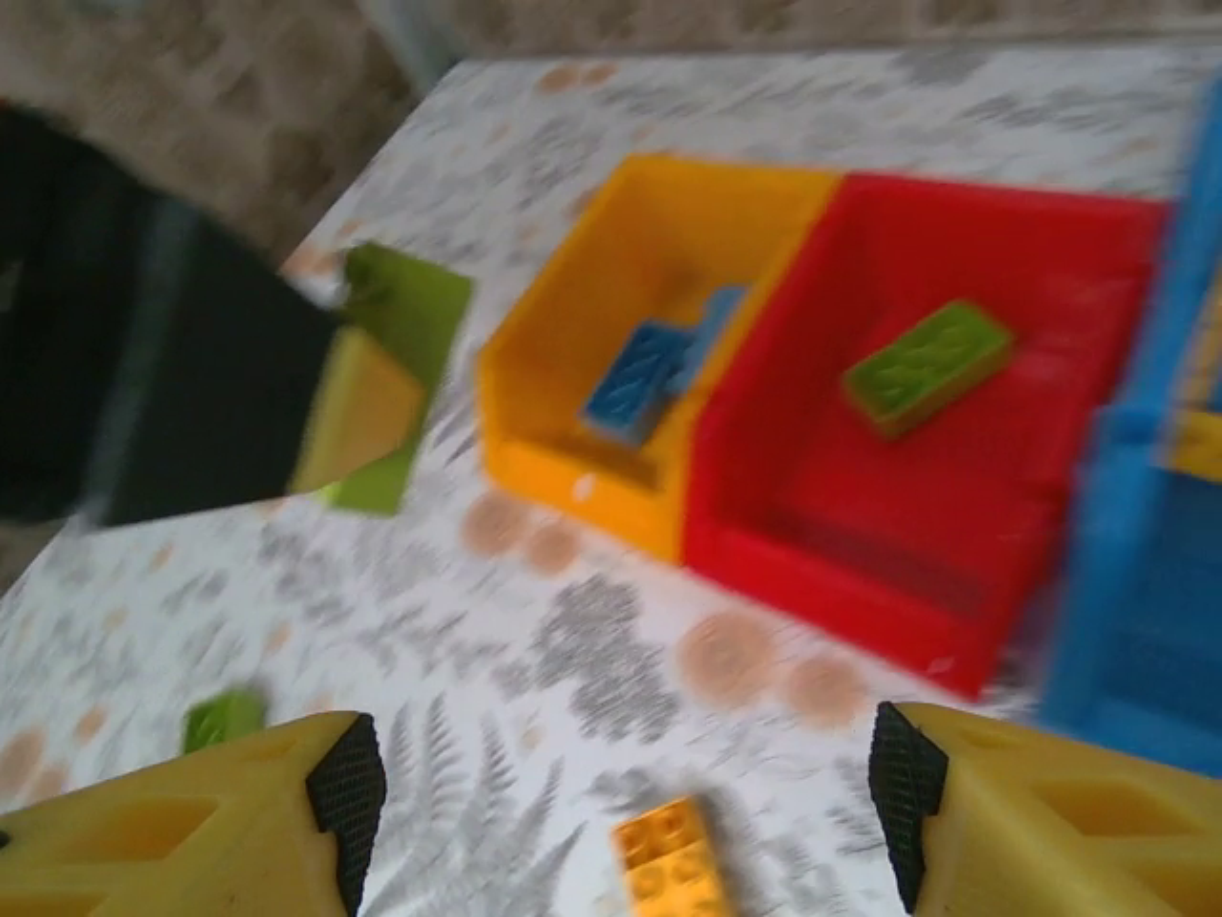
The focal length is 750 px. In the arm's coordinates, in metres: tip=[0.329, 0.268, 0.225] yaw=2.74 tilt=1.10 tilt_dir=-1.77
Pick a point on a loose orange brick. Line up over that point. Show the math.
Loose orange brick: at (669, 854)
Going straight down, the gripper lands at: (852, 891)
Offset right in the image ≈ -0.059 m
Offset up in the image ≈ 0.013 m
Image right, in the arm's axes = (cos(yaw), sin(yaw)) = (cos(2.74), sin(2.74)) = (-0.920, 0.391)
Image up, in the arm's axes = (-sin(yaw), cos(yaw)) = (-0.391, -0.920)
Move = offset right * image right + offset up * image up = -0.059 * (-0.920, 0.391) + 0.013 * (-0.391, -0.920) = (0.049, -0.035) m
New position = tip + move = (0.329, 0.268) + (0.049, -0.035) = (0.378, 0.233) m
Length of the move = sqrt(0.049^2 + (-0.035)^2) = 0.060 m
Lined up before the move (within 0.02 m)? 0.060 >= 0.02, so no
